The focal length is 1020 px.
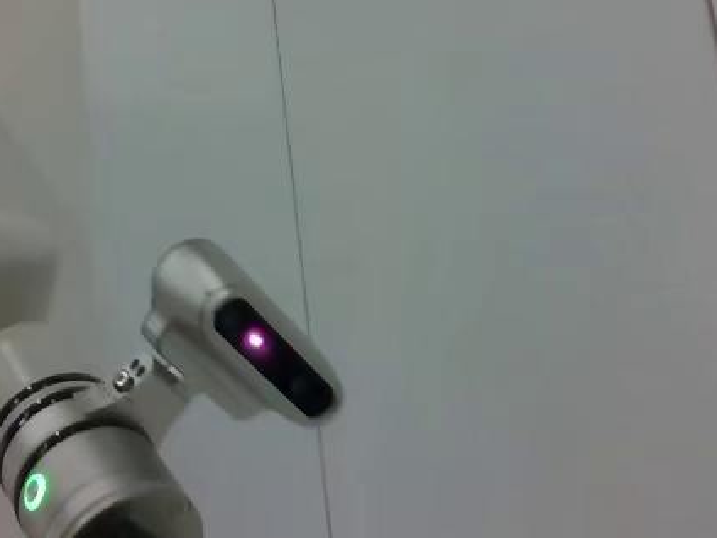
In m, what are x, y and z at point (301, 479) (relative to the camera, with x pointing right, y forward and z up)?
(-0.039, 0.703, -0.144)

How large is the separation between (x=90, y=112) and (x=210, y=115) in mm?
209

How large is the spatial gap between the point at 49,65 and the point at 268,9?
368mm

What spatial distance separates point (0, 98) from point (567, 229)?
78.3cm

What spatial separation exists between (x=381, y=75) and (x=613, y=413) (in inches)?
10.46

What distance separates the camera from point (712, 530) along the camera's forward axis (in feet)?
1.595

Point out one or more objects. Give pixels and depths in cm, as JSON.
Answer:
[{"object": "pale wall", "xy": [511, 173], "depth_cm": 58.0}]

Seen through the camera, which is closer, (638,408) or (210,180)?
(638,408)

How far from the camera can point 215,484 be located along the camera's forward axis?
78.1 centimetres

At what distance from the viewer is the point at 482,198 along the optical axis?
23.41 inches

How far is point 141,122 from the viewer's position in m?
0.887

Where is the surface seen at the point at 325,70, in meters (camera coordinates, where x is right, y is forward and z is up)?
(-0.023, 0.703, 0.137)

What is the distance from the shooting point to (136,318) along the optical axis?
34.64 inches

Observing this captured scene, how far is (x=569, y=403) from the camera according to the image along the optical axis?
0.545 meters

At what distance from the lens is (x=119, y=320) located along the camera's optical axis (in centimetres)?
90.2

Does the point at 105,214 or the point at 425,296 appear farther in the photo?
the point at 105,214

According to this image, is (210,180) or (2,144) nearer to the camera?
(210,180)

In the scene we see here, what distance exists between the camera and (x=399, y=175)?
64.5 cm
